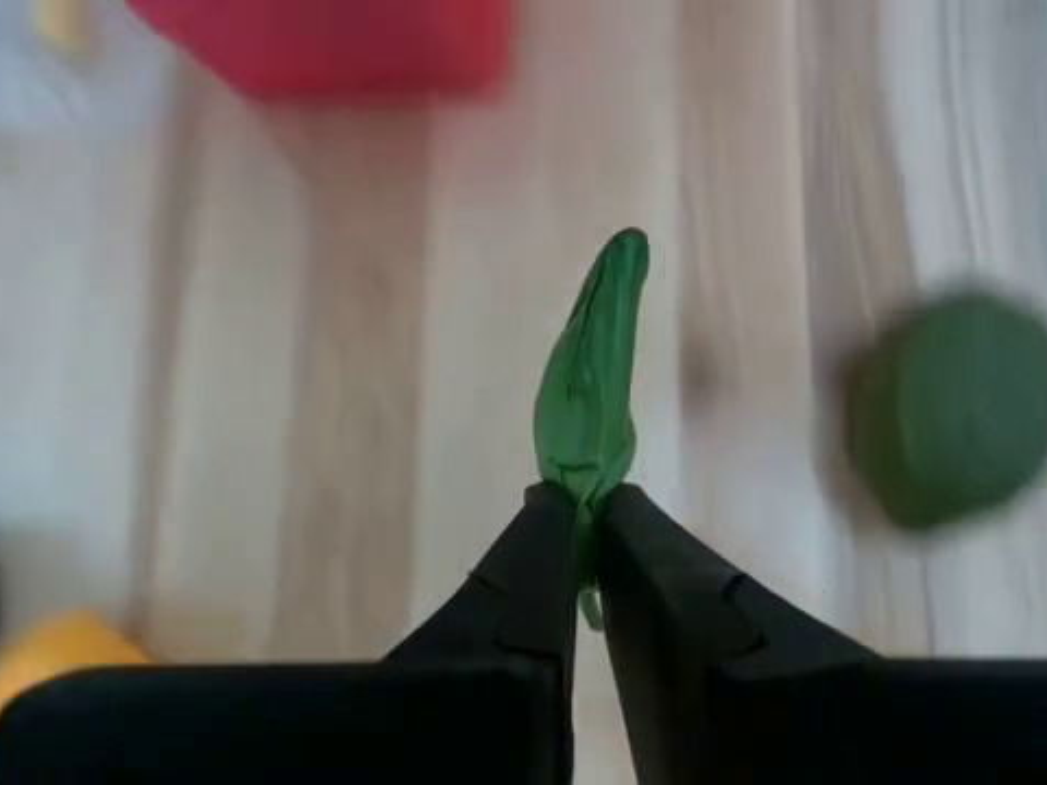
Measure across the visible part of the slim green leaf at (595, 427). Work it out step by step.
Physical size ~ 1.5 cm
Edge pixels: (536, 423), (633, 430)
Size in the image = sqrt((633 - 536)**2 + (430 - 423)**2) = 97 px
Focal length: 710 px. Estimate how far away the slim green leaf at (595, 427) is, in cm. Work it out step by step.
Distance = focal length * physical size / size in the image = 710 * 1.5 / 97 = 11.0 cm
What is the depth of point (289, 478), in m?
0.244
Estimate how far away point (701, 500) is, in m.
0.229
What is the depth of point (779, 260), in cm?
24.1
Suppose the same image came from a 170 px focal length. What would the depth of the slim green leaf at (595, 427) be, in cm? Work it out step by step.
Distance = focal length * physical size / size in the image = 170 * 1.5 / 97 = 2.6 cm
